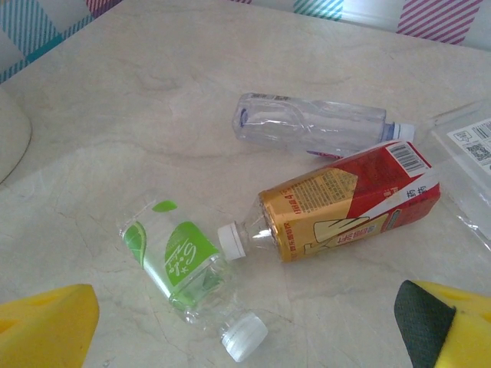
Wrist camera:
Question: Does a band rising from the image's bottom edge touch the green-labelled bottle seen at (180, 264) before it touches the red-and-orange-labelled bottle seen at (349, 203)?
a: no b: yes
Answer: b

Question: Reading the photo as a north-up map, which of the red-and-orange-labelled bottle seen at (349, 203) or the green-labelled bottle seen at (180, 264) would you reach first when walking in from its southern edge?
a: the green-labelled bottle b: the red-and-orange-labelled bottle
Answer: a

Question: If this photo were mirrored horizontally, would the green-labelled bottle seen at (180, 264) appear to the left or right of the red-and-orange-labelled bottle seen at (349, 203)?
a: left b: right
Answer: b

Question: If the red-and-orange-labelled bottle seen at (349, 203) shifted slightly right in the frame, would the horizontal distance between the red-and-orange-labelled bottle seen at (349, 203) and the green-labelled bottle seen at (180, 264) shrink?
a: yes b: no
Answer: b

